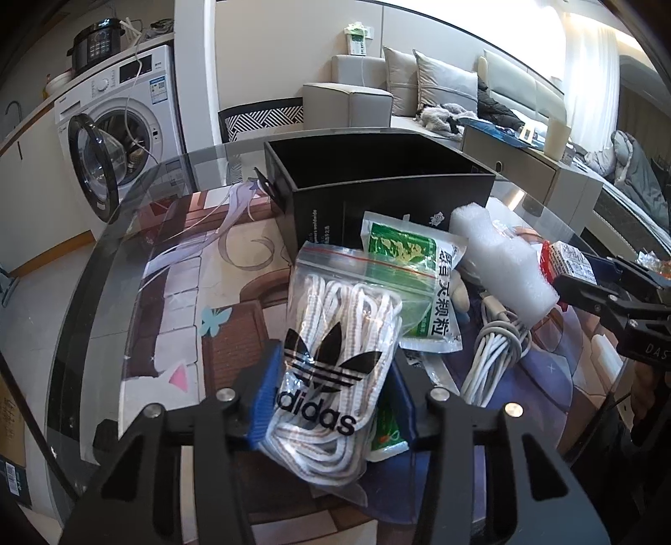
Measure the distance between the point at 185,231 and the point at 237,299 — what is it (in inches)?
4.82

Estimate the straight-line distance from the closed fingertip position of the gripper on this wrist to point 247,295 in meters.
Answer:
0.081

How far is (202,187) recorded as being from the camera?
1.027ft

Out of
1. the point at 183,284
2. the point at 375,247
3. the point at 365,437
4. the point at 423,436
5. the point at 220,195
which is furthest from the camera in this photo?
the point at 220,195

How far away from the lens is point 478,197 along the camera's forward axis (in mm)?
190

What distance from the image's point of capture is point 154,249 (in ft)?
0.703

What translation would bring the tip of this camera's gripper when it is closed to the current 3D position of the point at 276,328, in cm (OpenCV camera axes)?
(-3.6, -0.3, 2.8)

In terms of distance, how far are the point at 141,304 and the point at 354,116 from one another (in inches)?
36.69

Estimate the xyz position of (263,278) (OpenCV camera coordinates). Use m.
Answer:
(-0.053, 0.000, 0.189)

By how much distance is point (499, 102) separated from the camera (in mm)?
1415

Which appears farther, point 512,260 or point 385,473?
point 512,260

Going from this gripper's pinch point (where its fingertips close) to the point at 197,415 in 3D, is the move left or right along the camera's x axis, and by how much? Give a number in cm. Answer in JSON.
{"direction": "left", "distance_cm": 4.1}

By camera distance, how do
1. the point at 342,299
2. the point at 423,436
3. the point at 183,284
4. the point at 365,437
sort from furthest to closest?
the point at 183,284, the point at 342,299, the point at 365,437, the point at 423,436

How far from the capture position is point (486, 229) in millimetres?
144

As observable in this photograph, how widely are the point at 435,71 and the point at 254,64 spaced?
1031 millimetres

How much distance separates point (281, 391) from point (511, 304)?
12.8 cm

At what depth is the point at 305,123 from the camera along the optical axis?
1.363 m

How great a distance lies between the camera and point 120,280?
0.605 feet

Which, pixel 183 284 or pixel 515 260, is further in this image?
pixel 183 284

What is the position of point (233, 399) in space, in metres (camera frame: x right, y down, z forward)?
(-0.032, 0.038, 0.070)

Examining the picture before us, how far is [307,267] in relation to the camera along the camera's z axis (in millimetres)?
117

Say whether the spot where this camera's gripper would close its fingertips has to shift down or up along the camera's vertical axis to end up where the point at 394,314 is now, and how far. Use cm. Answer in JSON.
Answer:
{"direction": "up", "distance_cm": 2.0}

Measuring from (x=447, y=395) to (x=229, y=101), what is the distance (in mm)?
1703

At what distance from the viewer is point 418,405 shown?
7.1 centimetres

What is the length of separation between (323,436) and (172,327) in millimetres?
133

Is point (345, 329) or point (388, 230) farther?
point (388, 230)

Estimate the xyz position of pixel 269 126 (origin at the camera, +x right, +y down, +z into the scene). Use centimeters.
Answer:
(-40.3, -94.7, 137.0)
